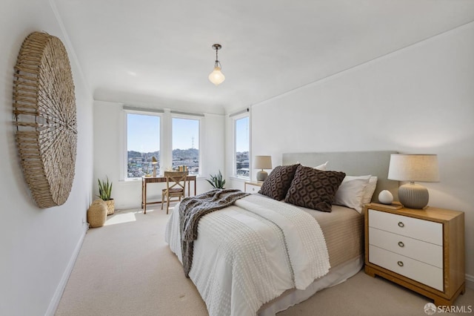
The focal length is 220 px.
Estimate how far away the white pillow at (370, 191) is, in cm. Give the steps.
Edges: (374, 176), (363, 206)
Real size ≈ 35.3 cm
Apparent size = √((374 - 363)² + (206 - 176)²) = 32 px
Depth = focal length × real size / apparent size = 220 × 35.3 / 32 = 242.7 cm
